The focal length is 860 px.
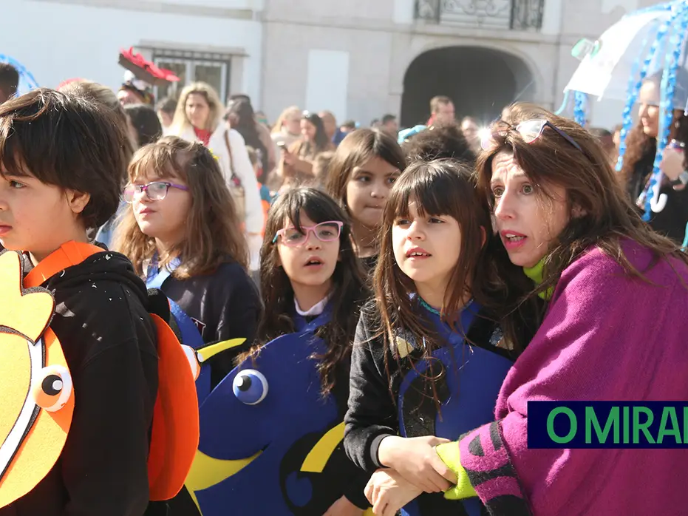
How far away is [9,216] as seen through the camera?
1.46 metres

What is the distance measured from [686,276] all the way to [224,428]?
126 centimetres

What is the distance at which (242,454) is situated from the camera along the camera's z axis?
231 cm

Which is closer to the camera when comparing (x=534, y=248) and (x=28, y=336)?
(x=28, y=336)

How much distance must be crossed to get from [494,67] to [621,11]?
3163 mm

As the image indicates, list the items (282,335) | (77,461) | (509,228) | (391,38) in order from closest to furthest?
1. (77,461)
2. (509,228)
3. (282,335)
4. (391,38)

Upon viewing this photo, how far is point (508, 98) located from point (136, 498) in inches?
642

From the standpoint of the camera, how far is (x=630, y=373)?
152cm

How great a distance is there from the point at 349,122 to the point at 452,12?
18.1 ft

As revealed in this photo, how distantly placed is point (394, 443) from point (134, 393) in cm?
59

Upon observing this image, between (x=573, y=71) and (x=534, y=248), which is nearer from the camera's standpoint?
(x=534, y=248)

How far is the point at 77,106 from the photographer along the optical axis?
150 centimetres

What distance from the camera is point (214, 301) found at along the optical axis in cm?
267

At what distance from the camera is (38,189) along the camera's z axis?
1.47 m

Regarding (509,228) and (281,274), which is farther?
(281,274)

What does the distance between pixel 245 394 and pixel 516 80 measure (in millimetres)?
14907

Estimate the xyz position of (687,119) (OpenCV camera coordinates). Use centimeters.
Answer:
(153, -62, 387)

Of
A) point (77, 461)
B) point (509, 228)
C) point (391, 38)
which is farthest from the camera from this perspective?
point (391, 38)

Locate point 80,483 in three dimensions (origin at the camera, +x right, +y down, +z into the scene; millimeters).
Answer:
(-406, 347, 1324)

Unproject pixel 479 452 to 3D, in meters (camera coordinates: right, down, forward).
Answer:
(0.25, 0.36, 1.58)

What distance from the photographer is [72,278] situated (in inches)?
56.2

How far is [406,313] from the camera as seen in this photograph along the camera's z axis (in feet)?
6.16

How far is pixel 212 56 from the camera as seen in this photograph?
44.6ft
